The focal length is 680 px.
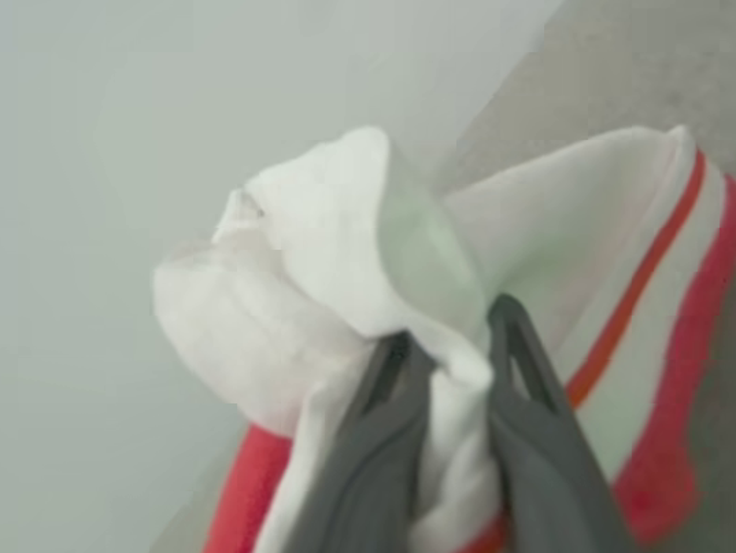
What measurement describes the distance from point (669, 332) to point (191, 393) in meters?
0.509

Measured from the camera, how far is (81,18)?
0.443 m

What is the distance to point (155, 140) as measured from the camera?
0.487 metres

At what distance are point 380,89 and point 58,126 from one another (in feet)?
0.720

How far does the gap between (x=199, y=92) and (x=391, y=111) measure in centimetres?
13.6

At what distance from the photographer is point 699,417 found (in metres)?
0.140

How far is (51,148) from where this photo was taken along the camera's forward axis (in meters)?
0.478

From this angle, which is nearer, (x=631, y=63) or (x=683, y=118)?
(x=683, y=118)

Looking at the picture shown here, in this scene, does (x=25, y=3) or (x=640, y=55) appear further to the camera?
(x=25, y=3)

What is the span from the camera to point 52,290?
20.65 inches

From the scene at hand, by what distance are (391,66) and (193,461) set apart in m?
0.386

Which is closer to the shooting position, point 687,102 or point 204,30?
point 687,102

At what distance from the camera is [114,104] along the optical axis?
0.471m

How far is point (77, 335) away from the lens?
0.545 m

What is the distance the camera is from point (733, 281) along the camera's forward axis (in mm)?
149

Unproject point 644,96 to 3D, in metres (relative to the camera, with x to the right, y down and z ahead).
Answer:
(0.091, -0.059, 0.210)

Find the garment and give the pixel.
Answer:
(348, 257)

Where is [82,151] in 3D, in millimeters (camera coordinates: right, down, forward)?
(-193, -86, 482)
